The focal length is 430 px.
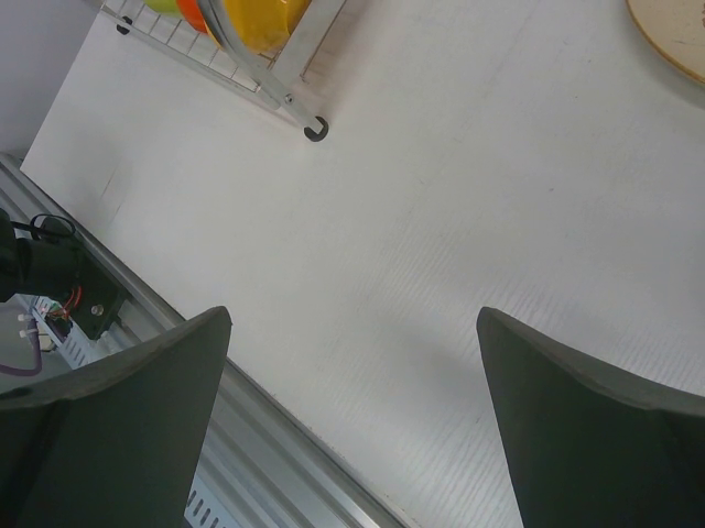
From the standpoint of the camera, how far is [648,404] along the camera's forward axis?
0.222 ft

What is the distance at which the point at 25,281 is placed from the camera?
44.7 centimetres

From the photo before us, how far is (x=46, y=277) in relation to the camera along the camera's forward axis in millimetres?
464

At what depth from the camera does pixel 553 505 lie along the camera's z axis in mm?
94

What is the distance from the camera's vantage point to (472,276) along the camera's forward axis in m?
0.324

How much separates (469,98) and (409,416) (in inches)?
10.18

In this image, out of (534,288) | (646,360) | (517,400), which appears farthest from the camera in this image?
(534,288)

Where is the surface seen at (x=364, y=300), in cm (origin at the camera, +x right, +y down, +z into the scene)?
(0.9, 2.6, 35.8)

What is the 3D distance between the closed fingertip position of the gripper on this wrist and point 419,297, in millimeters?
196

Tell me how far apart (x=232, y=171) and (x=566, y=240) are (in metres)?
0.325

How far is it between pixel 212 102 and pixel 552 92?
355 millimetres

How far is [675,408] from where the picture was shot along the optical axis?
0.208ft

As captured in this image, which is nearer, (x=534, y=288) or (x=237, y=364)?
(x=534, y=288)

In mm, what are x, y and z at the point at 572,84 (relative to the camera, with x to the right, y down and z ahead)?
(163, -139, 318)

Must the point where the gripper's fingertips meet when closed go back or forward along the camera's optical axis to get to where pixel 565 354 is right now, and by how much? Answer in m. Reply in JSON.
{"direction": "back", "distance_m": 0.051}

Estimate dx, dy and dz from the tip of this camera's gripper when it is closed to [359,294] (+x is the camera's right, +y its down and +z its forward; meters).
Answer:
(0.006, 0.003, 0.212)

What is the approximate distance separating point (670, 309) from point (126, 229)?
1.753 ft

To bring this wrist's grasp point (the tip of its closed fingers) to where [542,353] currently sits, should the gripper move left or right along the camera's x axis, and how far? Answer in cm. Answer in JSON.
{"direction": "right", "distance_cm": 4.5}

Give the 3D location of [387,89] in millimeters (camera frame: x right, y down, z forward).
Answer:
(30, -163, 386)

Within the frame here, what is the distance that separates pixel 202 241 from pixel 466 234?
0.275 meters

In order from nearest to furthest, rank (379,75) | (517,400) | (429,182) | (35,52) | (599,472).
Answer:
1. (599,472)
2. (517,400)
3. (429,182)
4. (379,75)
5. (35,52)

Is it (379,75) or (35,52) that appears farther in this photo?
(35,52)

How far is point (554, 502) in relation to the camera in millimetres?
93

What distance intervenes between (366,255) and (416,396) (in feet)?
0.397

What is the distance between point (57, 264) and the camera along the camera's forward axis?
1.556ft

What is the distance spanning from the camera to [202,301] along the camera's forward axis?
0.436 meters

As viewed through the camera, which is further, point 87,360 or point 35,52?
point 35,52
